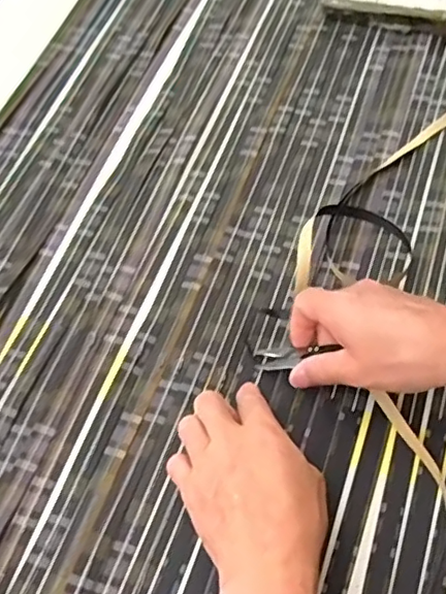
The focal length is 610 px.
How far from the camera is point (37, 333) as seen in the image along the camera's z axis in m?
0.490

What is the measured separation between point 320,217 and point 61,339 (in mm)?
222

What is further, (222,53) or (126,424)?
(222,53)

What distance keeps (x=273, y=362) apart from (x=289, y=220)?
0.439 ft

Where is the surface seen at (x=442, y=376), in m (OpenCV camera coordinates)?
(0.127, 0.046, 0.338)

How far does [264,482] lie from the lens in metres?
0.326

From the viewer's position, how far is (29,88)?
2.114 feet

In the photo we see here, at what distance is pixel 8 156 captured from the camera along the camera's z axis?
60.2 cm

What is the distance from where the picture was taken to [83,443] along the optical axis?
1.429 feet

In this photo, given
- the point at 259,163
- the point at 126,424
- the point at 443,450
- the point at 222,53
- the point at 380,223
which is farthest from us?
the point at 222,53

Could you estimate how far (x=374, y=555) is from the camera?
1.183 ft

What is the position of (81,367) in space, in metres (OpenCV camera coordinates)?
(-0.104, 0.055, 0.466)

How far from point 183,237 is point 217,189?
5.6cm

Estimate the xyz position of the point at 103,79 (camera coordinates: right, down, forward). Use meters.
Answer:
(-0.110, -0.203, 0.633)

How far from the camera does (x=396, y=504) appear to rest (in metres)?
0.375

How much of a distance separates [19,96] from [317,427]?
1.448 feet

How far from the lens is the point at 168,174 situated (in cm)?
55.9

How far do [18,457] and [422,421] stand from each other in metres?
0.283

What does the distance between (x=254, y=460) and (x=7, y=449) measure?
0.649ft

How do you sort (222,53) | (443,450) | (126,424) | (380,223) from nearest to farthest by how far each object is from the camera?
(443,450) < (126,424) < (380,223) < (222,53)

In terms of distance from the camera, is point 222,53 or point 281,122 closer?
point 281,122

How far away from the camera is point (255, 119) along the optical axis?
1.902 ft

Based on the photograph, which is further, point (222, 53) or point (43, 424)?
point (222, 53)
